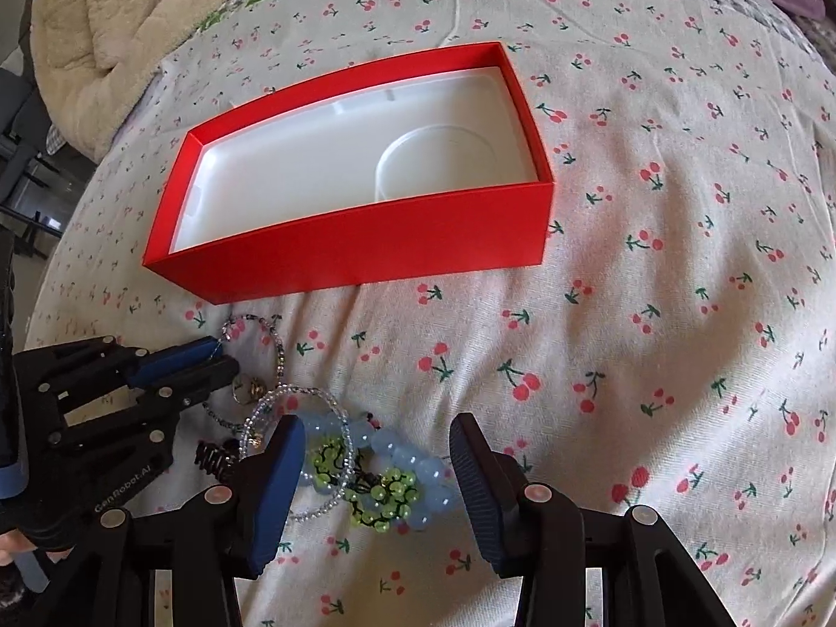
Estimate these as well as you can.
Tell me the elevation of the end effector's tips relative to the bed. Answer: 2.2 cm.
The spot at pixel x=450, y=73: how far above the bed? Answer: 3.9 cm.
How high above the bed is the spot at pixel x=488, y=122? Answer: 3.7 cm.
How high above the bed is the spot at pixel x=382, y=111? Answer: 3.7 cm.
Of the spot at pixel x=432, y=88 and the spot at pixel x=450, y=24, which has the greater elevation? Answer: The spot at pixel x=432, y=88.
